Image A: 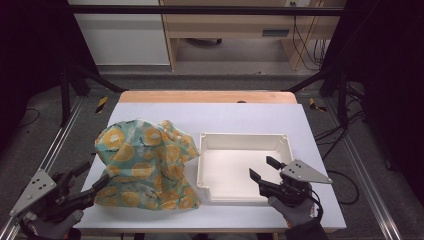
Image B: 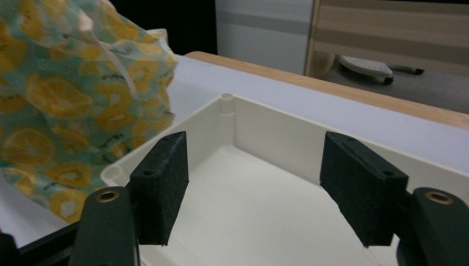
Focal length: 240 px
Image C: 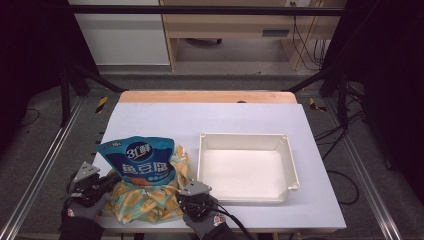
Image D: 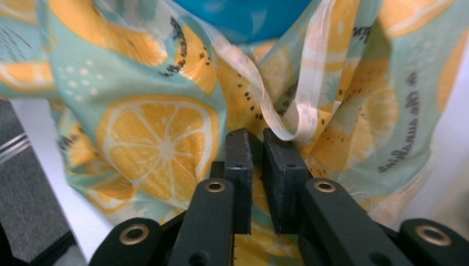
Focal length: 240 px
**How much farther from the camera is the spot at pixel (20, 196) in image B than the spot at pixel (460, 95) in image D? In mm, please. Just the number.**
152

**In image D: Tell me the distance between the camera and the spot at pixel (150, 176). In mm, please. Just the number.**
96

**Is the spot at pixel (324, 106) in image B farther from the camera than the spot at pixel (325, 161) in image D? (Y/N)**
Y

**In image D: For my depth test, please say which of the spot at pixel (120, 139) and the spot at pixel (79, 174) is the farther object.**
spot at pixel (79, 174)

